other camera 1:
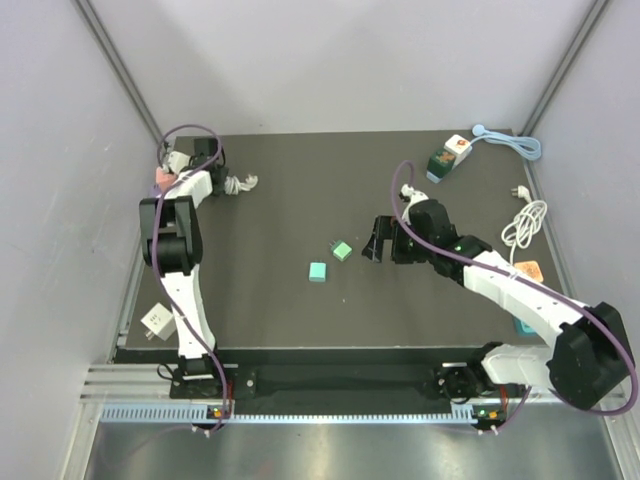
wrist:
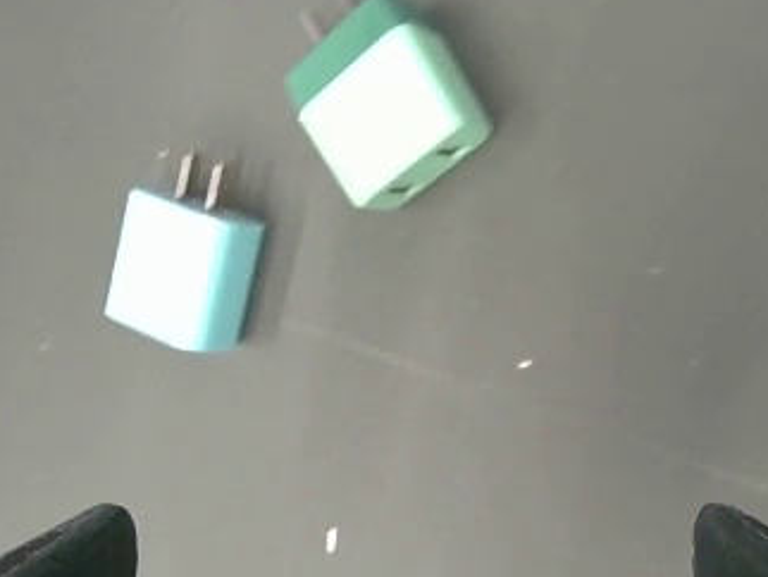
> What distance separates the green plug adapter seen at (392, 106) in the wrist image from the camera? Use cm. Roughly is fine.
25 cm.
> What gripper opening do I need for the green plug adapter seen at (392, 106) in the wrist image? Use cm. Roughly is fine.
5 cm.
